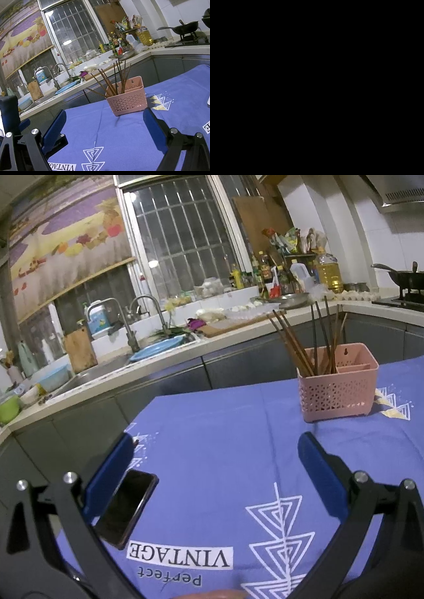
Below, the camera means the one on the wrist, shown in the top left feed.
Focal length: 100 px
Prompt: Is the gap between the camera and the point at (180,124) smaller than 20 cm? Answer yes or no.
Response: No

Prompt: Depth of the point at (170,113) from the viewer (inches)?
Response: 12.3 in

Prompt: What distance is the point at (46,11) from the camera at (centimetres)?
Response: 115.1 cm

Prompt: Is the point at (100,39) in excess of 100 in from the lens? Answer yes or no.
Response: No

